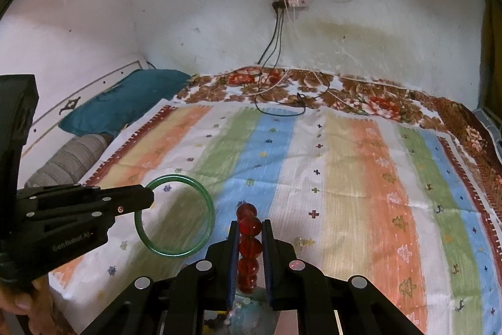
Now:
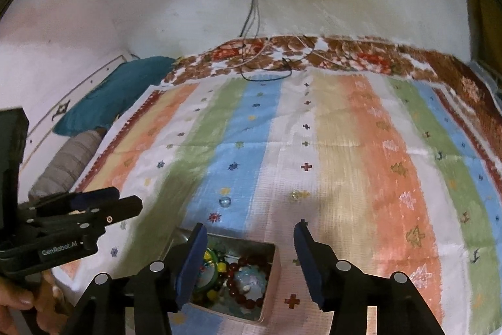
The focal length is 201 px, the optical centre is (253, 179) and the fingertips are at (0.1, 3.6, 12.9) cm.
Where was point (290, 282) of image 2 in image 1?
[289, 325]
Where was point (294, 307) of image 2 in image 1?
out of view
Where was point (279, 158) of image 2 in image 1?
[288, 202]
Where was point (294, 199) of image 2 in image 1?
[299, 246]
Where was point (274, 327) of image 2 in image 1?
out of view
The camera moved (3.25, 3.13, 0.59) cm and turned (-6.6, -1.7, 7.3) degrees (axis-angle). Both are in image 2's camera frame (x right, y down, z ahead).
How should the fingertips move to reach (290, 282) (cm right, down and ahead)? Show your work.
Same point in image 1: (289, 325)
Lens distortion: too large to triangulate
Depth by eye ~ 23.3 cm
Right of the camera ~ 4.8 cm
Down from the camera ~ 13.4 cm
Offset = (right, down, depth) - fingertips = (4.8, 13.4, 23.3) - (0.1, 3.6, 12.9) = (4.7, 9.8, 10.4) cm
Would closing now pinch that exact spot? no
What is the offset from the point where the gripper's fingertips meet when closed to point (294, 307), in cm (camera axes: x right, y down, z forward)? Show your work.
Same point in image 1: out of view, so can't triangulate
Depth by eye ~ 20.9 cm
Right of the camera ~ 5.0 cm
Down from the camera ~ 15.8 cm
Offset = (right, down, depth) - fingertips = (5.0, 15.8, 20.9) - (0.1, 3.6, 12.9) = (4.9, 12.2, 8.0) cm
Would closing now pinch that exact spot? no
